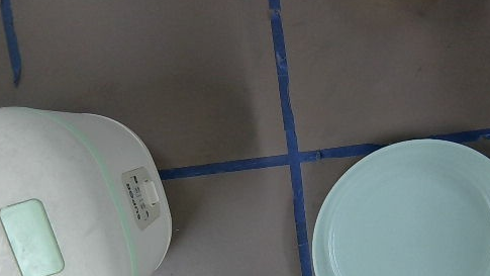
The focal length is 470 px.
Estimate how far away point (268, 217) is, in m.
0.460
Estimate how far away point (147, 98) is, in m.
0.443
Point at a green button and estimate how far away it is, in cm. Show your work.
Position in the image: (25, 220)
Endpoints: (11, 247), (52, 232)
Apparent size = sqrt((52 - 11)**2 + (247 - 232)**2) = 44 px
Real size ~ 2.6 cm
Depth = focal length * real size / apparent size = 470 * 2.6 / 44 = 27.8 cm
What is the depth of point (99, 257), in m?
0.282
